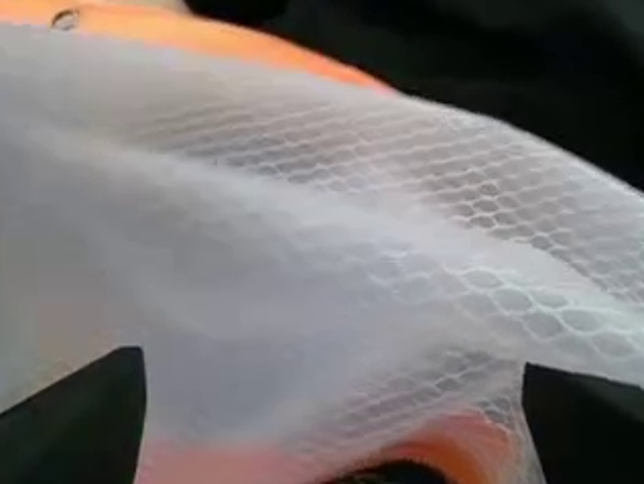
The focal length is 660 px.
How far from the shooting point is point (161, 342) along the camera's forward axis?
0.405ft

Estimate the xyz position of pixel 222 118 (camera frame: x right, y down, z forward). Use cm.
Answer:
(-1.9, -2.4, 12.6)

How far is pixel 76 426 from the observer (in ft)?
0.24

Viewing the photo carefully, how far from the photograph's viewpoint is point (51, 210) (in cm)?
12.5

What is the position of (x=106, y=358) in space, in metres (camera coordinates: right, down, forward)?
(-0.032, 0.017, 0.093)

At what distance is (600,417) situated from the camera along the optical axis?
8.7cm

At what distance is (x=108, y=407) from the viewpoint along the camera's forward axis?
3.25 inches

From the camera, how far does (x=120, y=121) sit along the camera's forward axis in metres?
0.13

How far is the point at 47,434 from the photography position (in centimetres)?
6.9

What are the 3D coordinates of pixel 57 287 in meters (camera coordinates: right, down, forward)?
(-0.052, 0.009, 0.125)

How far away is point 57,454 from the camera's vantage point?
2.68 inches

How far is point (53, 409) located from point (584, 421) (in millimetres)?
69

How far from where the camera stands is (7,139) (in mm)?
125
